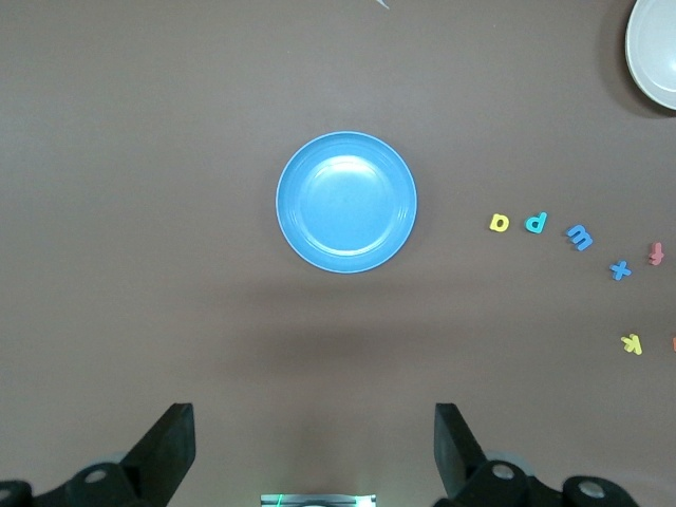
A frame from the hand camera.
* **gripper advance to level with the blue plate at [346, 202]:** 0.435 m.
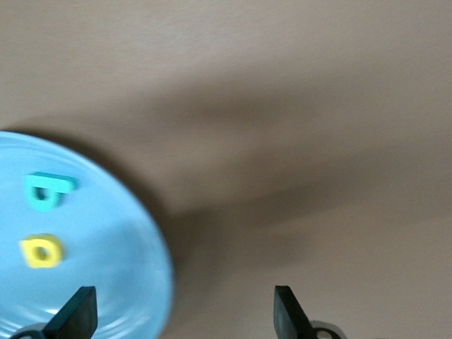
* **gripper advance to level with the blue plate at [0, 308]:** 0.061 m.
